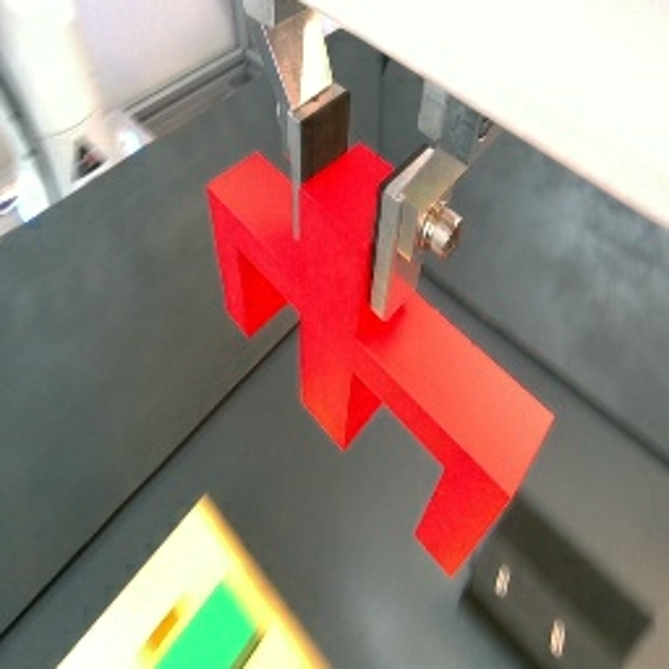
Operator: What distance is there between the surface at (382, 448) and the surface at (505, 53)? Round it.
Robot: About 38 cm.
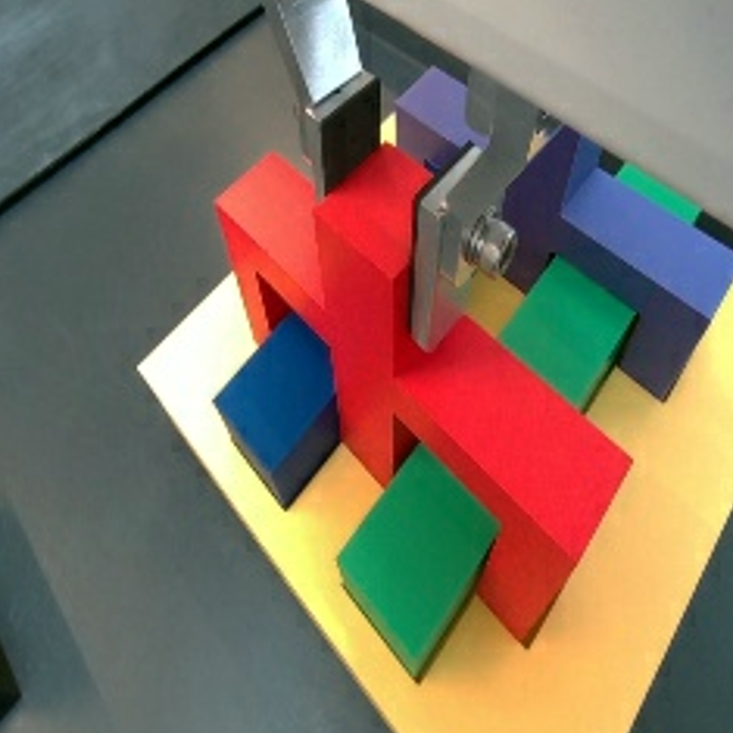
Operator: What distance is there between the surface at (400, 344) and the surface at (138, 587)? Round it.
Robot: About 19 cm.
